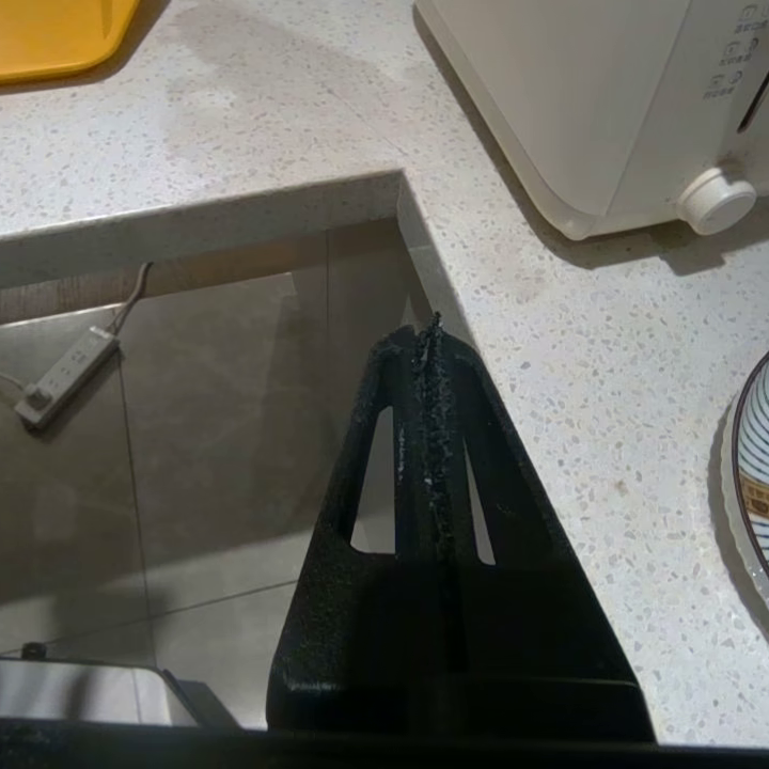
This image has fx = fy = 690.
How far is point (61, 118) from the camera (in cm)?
37.4
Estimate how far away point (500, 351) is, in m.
0.314
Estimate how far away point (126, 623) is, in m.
1.065
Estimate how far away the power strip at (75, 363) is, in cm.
122.7
